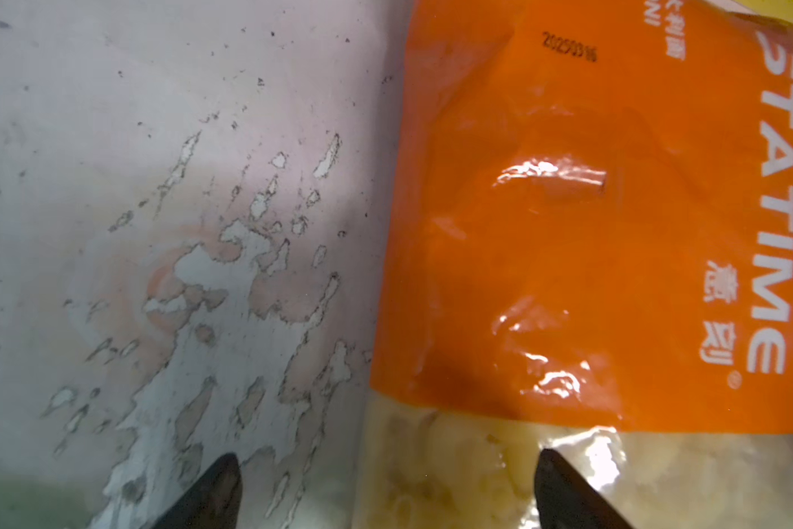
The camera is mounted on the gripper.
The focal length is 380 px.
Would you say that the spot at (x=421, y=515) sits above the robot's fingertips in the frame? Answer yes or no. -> No.
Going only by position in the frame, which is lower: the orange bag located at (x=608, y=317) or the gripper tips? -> The gripper tips are lower in the frame.
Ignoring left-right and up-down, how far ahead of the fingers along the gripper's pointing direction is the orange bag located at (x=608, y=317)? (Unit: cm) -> Close to 2.4 centimetres.
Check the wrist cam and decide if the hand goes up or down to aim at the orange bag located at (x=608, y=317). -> Move up in the image.
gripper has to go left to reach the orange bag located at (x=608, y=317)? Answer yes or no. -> no
